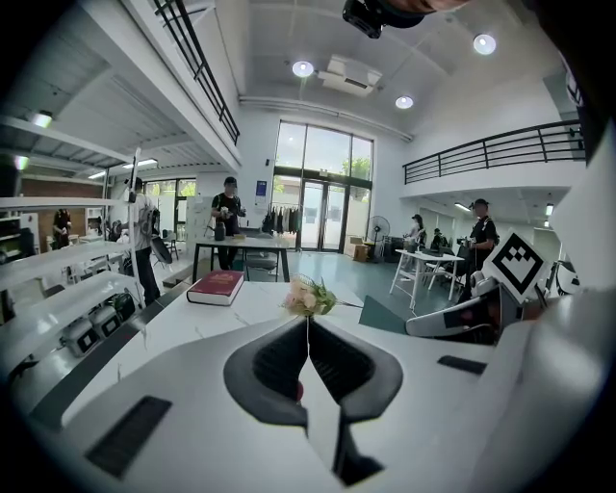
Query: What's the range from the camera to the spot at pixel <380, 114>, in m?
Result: 3.86 meters
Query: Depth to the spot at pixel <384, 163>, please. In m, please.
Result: 4.51 meters
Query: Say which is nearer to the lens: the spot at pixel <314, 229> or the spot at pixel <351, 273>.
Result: the spot at pixel <351, 273>
